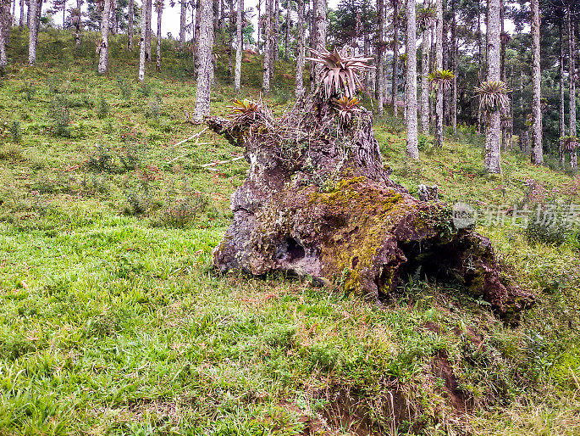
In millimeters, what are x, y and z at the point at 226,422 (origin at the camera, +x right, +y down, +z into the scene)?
(-468, 1509, 2752)

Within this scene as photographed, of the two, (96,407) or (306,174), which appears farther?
(306,174)

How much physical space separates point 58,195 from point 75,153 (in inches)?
121

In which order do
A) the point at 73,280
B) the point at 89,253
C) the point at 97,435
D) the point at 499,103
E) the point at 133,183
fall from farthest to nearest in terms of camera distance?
1. the point at 499,103
2. the point at 133,183
3. the point at 89,253
4. the point at 73,280
5. the point at 97,435

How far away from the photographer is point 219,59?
99.8ft

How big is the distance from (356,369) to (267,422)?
99 centimetres

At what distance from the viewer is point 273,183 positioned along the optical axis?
19.2 ft

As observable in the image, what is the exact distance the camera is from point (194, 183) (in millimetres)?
10725

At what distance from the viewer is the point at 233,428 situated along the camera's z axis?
271 centimetres

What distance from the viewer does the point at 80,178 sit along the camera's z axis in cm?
1000

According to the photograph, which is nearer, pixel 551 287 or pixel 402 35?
pixel 551 287

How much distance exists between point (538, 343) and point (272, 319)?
119 inches

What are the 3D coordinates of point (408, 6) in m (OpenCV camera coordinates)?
(4.98, -8.86, 15.14)

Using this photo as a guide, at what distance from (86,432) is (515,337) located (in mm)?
4270

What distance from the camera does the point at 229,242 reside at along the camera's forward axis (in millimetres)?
5520

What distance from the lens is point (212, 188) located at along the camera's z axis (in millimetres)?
10544

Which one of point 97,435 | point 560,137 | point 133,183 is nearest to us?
point 97,435

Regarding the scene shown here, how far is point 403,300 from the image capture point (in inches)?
177

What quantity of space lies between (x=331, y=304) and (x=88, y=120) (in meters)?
14.1

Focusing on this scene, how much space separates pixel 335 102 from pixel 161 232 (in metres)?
4.19

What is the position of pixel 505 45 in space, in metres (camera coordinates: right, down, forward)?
(17.13, -13.66, 28.42)

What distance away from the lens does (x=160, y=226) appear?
814 centimetres
